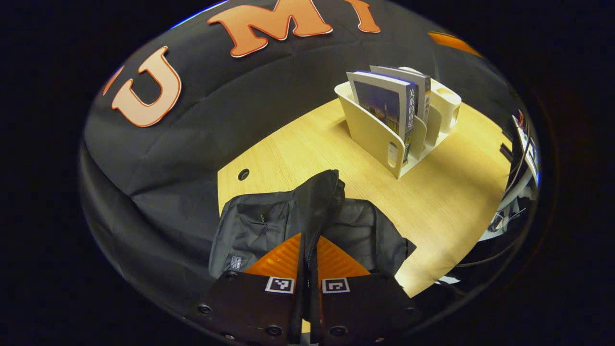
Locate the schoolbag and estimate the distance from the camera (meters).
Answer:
(269, 221), 0.335 meters

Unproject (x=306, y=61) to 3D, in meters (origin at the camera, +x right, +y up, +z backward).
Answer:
(0.004, 0.486, -0.423)

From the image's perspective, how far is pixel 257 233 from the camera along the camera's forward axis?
12.83 inches

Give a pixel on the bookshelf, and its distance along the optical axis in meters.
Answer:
[375,139], 0.339 meters

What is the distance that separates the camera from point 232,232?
34.4 cm

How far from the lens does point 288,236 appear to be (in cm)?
30.0

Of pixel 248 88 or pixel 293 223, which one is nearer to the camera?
pixel 293 223

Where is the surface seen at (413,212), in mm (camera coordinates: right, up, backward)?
(244, -93, -276)

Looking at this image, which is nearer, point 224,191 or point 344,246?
point 344,246

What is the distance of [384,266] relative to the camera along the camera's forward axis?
0.210 metres

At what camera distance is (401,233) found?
0.857ft

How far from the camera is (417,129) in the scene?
0.270 metres

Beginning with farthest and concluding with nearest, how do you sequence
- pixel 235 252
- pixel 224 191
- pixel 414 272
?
1. pixel 224 191
2. pixel 235 252
3. pixel 414 272

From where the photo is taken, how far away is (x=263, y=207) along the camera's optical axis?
363 millimetres

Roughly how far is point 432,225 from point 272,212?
0.378 meters

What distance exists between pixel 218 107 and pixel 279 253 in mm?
569

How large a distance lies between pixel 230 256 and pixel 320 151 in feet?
1.430

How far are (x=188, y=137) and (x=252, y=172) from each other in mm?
324

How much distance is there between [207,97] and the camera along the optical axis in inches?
15.28
